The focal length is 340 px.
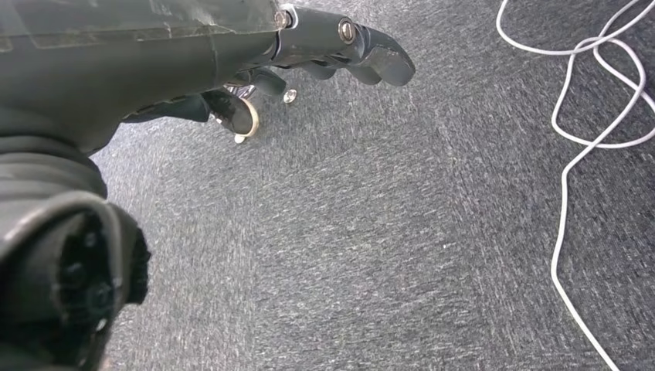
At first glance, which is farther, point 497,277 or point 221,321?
point 221,321

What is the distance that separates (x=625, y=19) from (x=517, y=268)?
50.3 cm

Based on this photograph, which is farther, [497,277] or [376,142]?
[376,142]

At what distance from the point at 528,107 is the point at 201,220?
853mm

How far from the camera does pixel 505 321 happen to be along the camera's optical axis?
0.507 meters

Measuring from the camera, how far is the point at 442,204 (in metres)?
0.633

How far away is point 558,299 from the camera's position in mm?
484

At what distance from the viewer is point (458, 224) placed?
0.603 m

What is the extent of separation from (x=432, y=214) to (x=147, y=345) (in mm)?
822

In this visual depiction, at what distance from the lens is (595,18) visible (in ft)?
2.076

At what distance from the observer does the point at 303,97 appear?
37.55 inches

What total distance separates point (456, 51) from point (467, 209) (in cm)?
38.4

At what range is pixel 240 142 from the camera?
1015 millimetres

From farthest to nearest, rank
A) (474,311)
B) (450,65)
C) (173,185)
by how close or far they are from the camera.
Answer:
(173,185), (450,65), (474,311)

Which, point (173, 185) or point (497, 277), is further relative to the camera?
point (173, 185)

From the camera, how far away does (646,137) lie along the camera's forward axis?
0.515 m

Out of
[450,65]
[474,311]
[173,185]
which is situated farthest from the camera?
[173,185]

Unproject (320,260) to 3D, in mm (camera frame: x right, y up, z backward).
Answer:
(-14, -155, -723)

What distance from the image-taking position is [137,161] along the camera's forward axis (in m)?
1.278

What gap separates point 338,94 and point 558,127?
1.652ft

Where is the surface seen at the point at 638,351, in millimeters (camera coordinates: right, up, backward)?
(397, -208, -424)

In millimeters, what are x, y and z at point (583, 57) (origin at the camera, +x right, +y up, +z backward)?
(474, 242, -613)

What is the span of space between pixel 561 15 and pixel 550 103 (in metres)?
0.217
